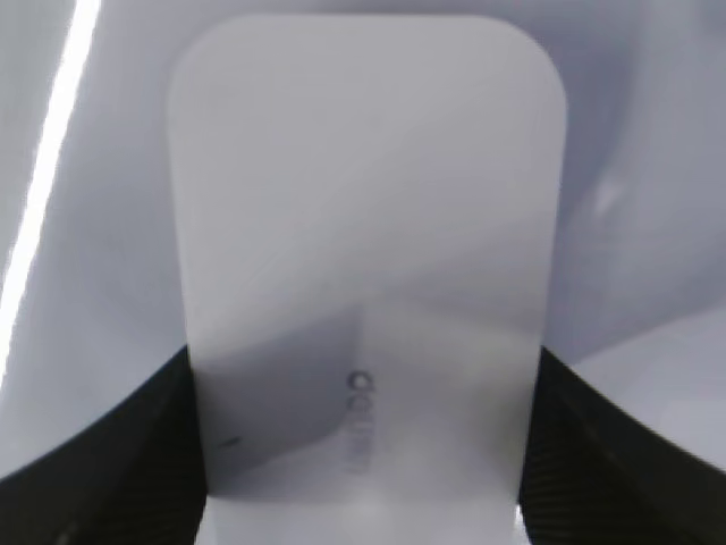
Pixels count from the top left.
Operator: Depth-wise, the eraser at x=365, y=251 or the spot at x=8, y=144: which comes first?
Robot: the eraser at x=365, y=251
Operator: what is distance of the spot at x=182, y=160 to the camera
Give it in cm.
Robot: ~8.6 centimeters
Operator: Are the camera and the spot at x=355, y=474 separated by more than 6 centimeters?
Robot: yes
